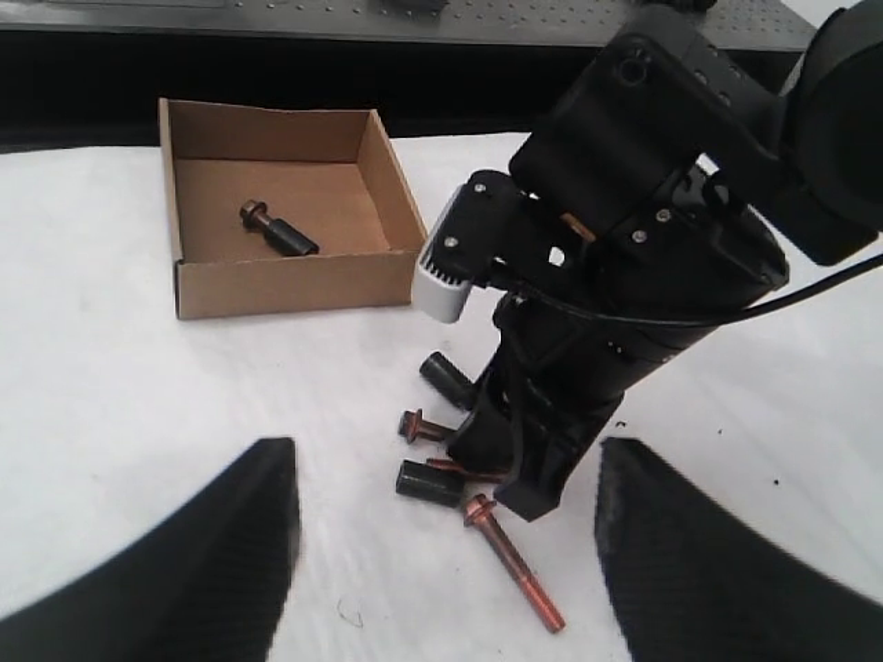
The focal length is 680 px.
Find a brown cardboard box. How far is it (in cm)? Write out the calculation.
Location: (297, 288)
Opposite edges: (166, 210), (410, 193)
Apparent span = √((410 − 166)² + (210 − 193)²) = 245 px
Real span ≈ 15.3 cm
Depth = focal length × real span ÷ apparent span = 680 × 15.3 ÷ 245 = 42.5 cm
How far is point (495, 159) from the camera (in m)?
0.60
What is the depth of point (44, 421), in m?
0.35
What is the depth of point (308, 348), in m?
0.42
